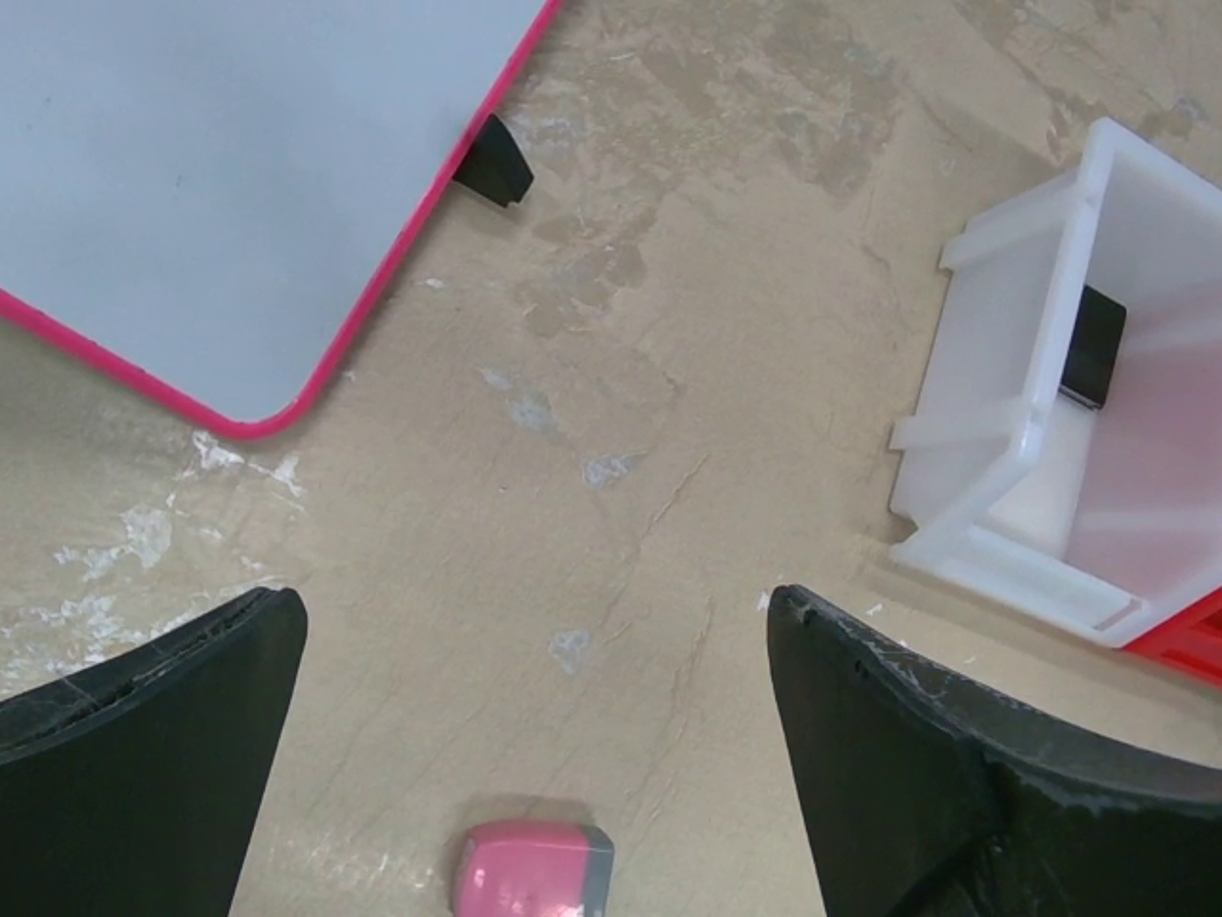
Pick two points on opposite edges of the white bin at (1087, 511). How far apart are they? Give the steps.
Real size: about 18.9 cm
Edges: (1041, 617), (1168, 156)
Apparent size = sqrt((1168 - 1041)^2 + (617 - 156)^2) = 478 px
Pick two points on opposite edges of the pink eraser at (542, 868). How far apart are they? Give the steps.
Real size: about 5.3 cm
Edges: (461, 868), (610, 868)
Apparent size = 610 - 461 = 149 px
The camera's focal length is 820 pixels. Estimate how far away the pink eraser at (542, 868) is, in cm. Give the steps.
Distance = focal length * real size / apparent size = 820 * 5.3 / 149 = 29.2 cm
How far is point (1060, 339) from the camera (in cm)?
29.7
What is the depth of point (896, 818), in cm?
9.2
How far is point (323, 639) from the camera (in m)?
0.289
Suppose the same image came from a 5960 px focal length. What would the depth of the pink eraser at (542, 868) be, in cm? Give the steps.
Distance = focal length * real size / apparent size = 5960 * 5.3 / 149 = 212.0 cm
